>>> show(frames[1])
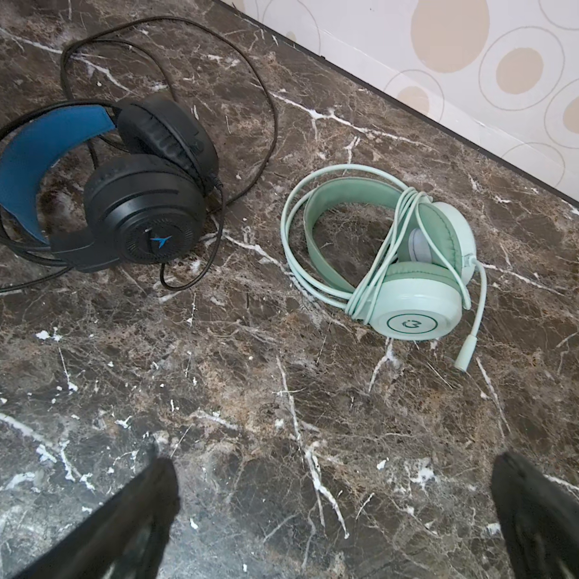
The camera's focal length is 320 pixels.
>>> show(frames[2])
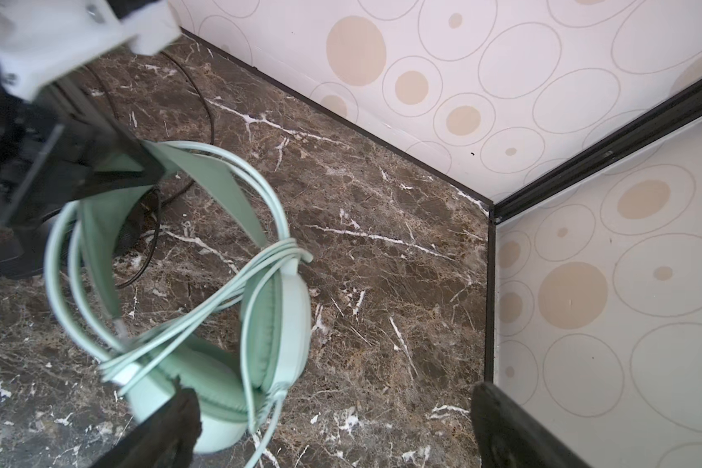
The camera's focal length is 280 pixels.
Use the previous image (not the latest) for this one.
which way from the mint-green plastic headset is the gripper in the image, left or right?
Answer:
Left.
